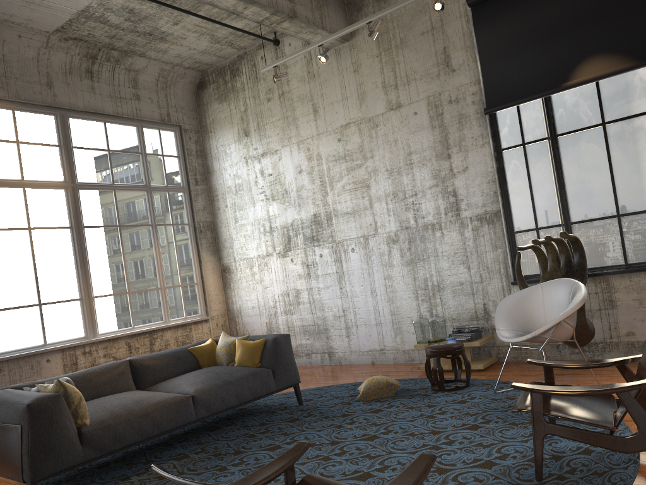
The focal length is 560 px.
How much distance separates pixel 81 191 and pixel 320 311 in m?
3.98

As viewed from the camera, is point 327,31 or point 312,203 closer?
point 327,31

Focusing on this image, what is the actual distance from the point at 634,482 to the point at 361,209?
18.0 feet

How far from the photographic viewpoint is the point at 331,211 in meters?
8.46

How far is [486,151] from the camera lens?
22.8ft

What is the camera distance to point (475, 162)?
7040 mm

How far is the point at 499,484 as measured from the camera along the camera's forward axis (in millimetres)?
3387

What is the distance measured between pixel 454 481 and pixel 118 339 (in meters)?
6.14

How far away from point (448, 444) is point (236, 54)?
7478 millimetres

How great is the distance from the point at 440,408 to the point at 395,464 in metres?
1.42

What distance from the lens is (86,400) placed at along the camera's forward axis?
204 inches

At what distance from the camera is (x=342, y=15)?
7954 mm

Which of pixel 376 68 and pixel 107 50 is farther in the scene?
pixel 107 50

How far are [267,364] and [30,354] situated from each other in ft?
11.2

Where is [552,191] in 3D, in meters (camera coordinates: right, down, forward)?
(2.71, -0.81, 6.61)

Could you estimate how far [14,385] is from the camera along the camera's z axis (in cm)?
494

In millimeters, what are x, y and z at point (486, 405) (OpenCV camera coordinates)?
(1501, 1330, 5126)

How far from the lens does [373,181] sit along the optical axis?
7974 millimetres

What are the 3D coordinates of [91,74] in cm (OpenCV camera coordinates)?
(-352, -282, 851)

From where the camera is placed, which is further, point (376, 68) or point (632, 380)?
point (376, 68)

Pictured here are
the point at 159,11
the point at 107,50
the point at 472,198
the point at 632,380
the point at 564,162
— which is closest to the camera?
the point at 632,380

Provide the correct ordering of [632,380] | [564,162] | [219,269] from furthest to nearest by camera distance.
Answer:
[219,269], [564,162], [632,380]

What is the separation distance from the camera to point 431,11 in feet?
23.8
